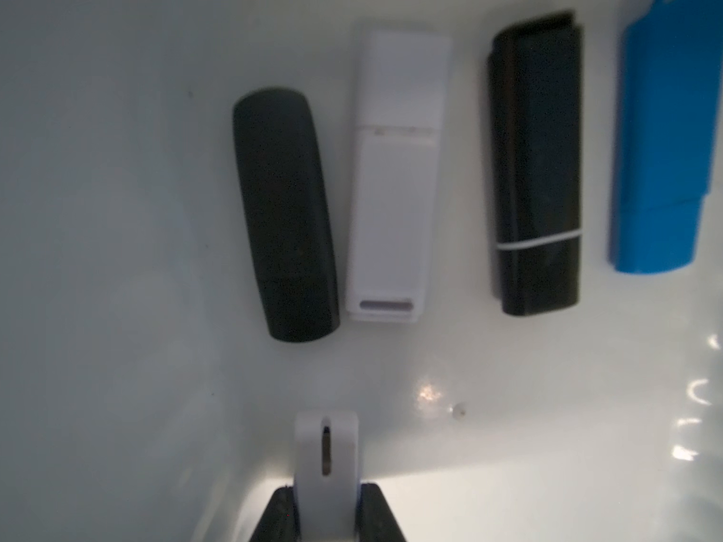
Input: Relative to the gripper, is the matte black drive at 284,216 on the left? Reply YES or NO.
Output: YES
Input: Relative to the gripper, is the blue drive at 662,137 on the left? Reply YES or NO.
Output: NO
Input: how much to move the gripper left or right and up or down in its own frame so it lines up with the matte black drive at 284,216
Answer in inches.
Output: left: 0.4 / up: 2.8
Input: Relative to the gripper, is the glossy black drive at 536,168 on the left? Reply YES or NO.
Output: NO
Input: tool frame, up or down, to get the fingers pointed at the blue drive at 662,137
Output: up
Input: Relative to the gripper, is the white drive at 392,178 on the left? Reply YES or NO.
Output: NO
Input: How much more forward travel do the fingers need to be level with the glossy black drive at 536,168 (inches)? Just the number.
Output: 0.5
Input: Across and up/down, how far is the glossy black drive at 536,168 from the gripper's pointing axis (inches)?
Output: right: 1.8 / up: 3.1
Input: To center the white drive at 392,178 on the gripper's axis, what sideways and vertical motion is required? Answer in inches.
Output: right: 0.5 / up: 3.1
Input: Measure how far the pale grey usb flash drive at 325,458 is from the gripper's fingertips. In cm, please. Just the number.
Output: 1.8
